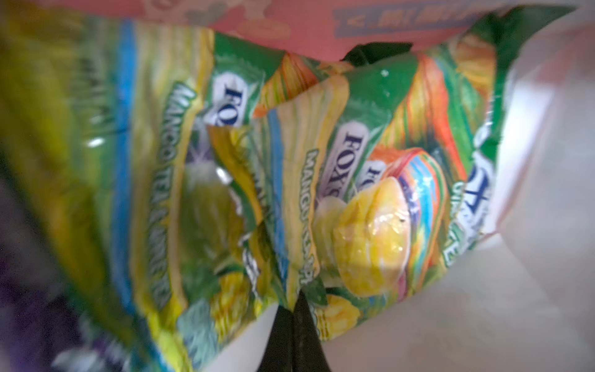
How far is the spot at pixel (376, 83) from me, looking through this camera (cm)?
About 7.0 cm from the camera.
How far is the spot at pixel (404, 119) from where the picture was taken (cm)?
About 7.4 cm from the camera.
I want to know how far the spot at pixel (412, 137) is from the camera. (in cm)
Somewhere near 7.7 cm.
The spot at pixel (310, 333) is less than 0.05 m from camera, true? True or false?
false
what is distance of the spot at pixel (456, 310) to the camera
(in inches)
It's 5.1 in away.
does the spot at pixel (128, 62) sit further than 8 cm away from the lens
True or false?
false
